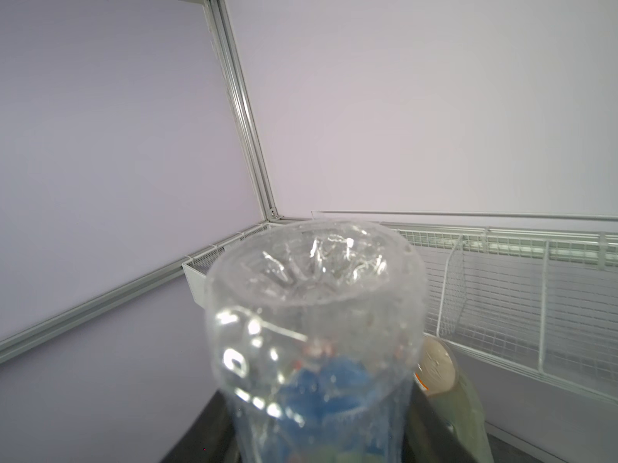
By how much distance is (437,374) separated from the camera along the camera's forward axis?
1.036 ft

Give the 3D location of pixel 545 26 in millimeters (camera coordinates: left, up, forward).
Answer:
(-282, 229, 291)

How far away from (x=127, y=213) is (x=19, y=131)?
0.20 m

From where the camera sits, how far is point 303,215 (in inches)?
28.36

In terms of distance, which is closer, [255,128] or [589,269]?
[589,269]

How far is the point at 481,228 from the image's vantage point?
41.0 centimetres

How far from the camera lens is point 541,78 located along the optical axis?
30.8cm

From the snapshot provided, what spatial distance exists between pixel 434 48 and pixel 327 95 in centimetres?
21.8

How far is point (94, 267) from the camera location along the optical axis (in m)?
0.54

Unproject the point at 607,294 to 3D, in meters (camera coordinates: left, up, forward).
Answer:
(-0.403, -0.079, 0.339)

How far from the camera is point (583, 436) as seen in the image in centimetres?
42.3

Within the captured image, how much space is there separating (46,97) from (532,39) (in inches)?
30.06

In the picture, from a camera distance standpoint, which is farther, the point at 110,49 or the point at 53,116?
the point at 110,49

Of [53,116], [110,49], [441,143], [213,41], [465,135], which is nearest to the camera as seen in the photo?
[465,135]

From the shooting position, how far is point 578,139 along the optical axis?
30.5 centimetres

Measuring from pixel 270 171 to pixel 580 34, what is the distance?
63.6cm

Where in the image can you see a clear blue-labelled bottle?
[316,321]

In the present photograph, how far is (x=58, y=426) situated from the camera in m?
0.52
